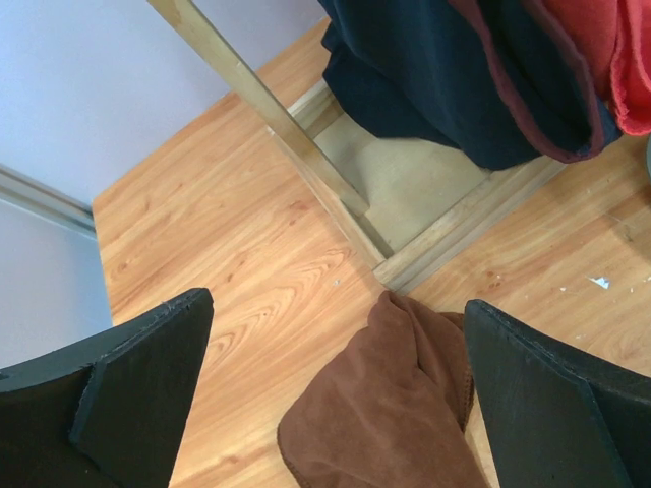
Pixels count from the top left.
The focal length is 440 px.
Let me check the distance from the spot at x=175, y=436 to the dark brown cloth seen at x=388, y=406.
232 mm
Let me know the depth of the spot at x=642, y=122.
244 mm
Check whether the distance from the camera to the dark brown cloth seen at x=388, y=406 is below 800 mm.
yep
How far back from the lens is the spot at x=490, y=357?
119 mm
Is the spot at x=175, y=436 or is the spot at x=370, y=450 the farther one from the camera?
the spot at x=370, y=450
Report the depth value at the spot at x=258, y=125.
579 mm
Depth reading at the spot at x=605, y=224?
353 mm
